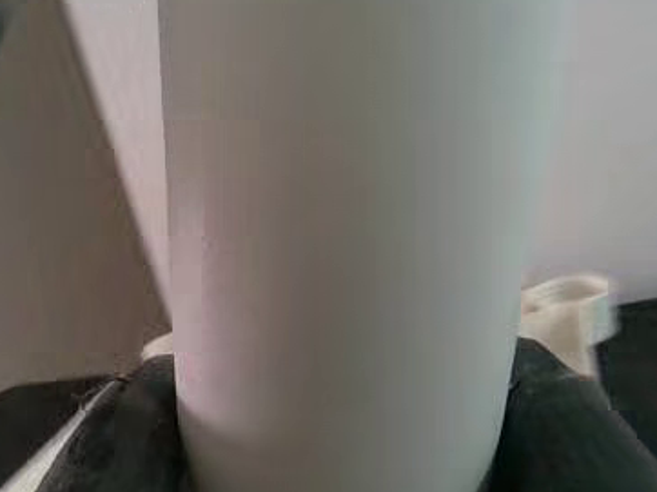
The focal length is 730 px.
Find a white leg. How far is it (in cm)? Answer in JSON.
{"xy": [362, 37], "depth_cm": 5.7}
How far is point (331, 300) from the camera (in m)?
0.062
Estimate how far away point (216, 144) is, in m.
0.062
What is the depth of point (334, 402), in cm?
6.4
